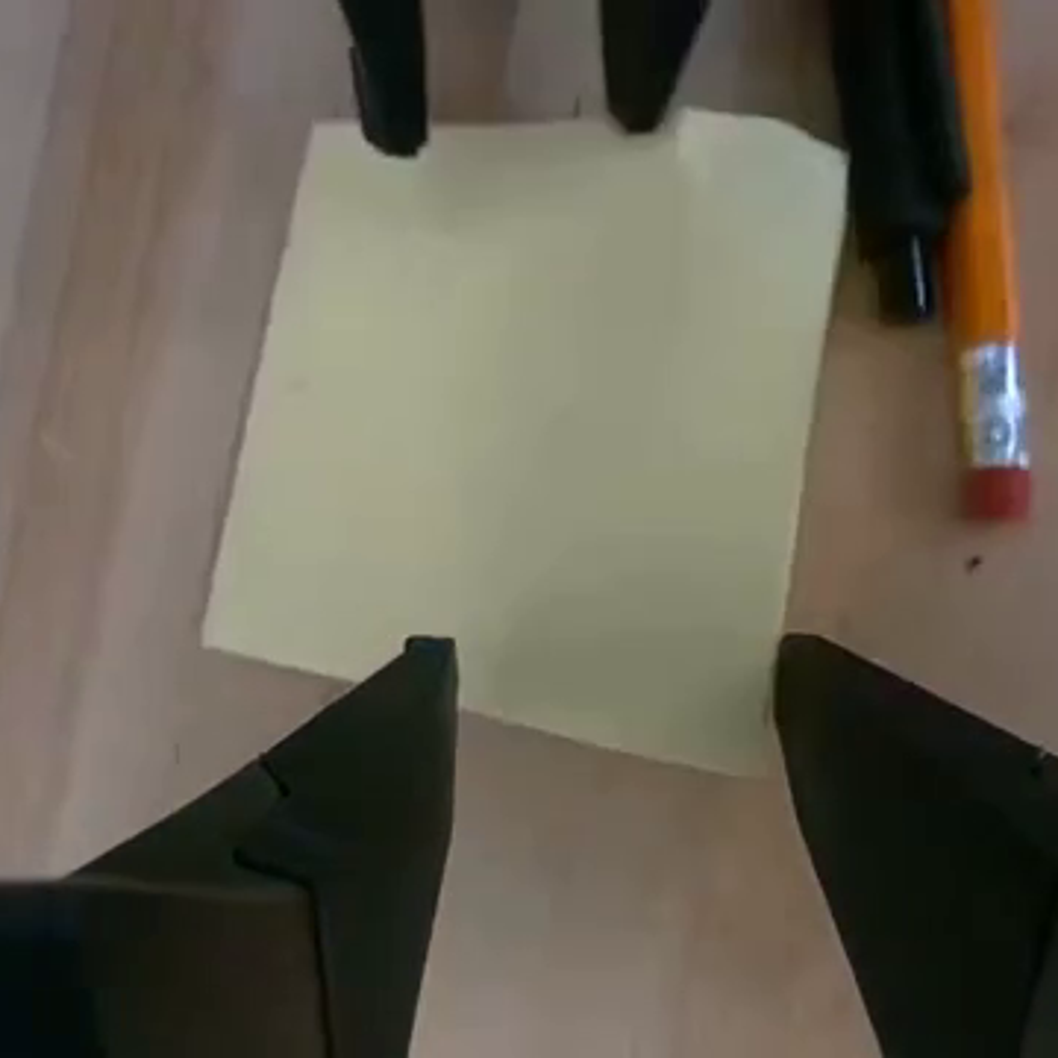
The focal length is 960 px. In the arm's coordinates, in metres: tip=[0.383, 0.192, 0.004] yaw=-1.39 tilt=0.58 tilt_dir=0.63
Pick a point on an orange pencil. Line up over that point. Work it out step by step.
Orange pencil: at (977, 268)
Spot straight below the gripper: (646, 691)
Error right in the picture: about 0.040 m
Error up in the picture: about 0.048 m
Picture right, in the arm's axes = (cos(yaw), sin(yaw)) = (cos(-1.39), sin(-1.39)) = (0.180, -0.984)
Picture up, in the arm's axes = (-sin(yaw), cos(yaw)) = (0.984, 0.180)
Move = error right * picture right + error up * picture up = 0.040 * (0.180, -0.984) + 0.048 * (0.984, 0.180) = (0.054, -0.031) m
Goal = tip + move = (0.383, 0.192) + (0.054, -0.031) = (0.437, 0.161) m
Length of the move = sqrt(0.054^2 + (-0.031)^2) = 0.062 m
Already lined up (within 0.02 m)? 0.062 >= 0.02, so no
